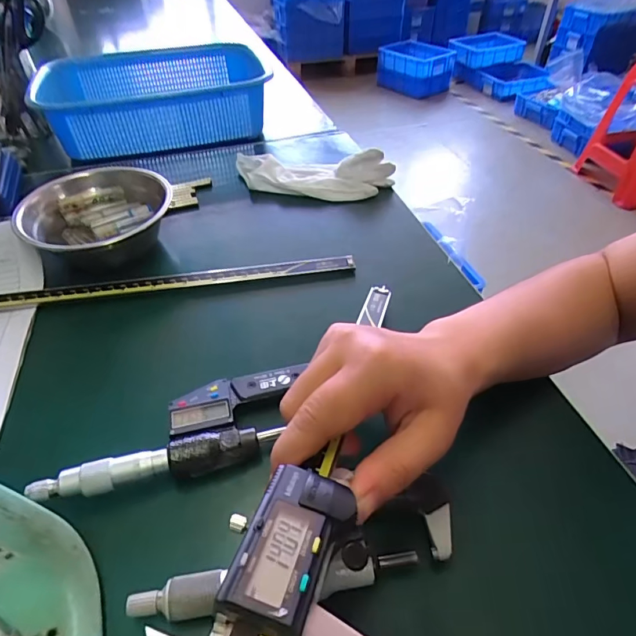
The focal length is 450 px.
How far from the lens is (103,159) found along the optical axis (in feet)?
1.717

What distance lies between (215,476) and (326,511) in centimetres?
12.1

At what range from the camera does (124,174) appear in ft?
1.386

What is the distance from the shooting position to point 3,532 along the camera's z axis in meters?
0.195

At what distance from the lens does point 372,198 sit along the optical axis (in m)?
0.480

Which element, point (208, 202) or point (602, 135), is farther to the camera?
point (602, 135)

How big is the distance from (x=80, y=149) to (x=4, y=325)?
0.260m

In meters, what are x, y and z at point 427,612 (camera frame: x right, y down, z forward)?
(0.061, 0.163, 0.249)

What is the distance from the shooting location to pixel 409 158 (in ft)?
6.958

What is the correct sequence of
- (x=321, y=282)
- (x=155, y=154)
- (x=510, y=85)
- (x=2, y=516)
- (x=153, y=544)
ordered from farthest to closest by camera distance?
(x=510, y=85)
(x=155, y=154)
(x=321, y=282)
(x=153, y=544)
(x=2, y=516)

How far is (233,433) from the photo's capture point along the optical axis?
268 millimetres

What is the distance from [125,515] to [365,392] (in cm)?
16.1

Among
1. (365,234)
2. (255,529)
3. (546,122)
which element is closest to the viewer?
(255,529)

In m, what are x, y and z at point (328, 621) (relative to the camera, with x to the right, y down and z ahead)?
(0.003, 0.098, 0.146)

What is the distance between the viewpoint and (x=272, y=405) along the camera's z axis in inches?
11.73

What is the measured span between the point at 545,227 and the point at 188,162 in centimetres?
166.0

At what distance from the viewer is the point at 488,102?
8.021ft

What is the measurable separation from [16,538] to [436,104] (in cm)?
272.2

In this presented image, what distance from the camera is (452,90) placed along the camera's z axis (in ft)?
8.470

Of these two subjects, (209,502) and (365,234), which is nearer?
(209,502)

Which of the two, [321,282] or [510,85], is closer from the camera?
[321,282]

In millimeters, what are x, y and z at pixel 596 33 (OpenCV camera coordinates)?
(1332, -1357, 2154)

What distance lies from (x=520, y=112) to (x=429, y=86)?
1.797 ft
